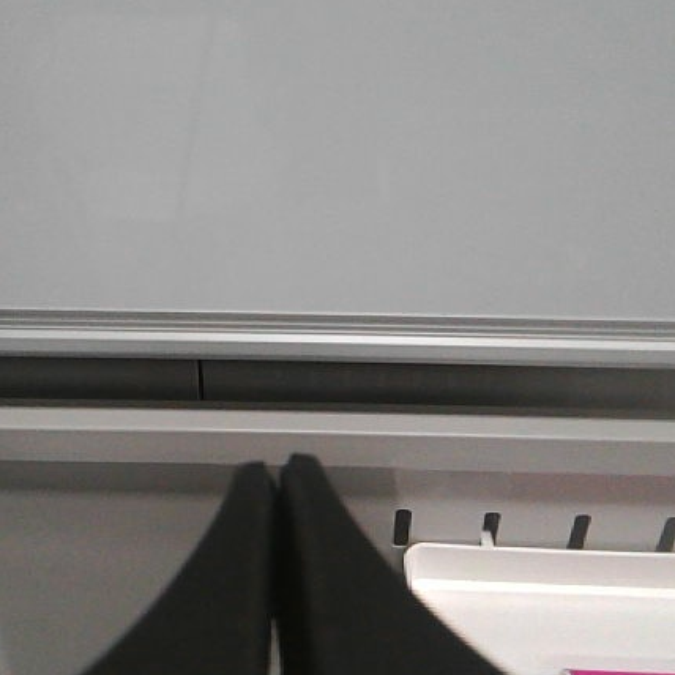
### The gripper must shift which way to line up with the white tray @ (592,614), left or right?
Right.

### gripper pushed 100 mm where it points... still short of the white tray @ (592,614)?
Yep.

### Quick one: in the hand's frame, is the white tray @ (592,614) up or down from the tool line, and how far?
Down by 198 mm.

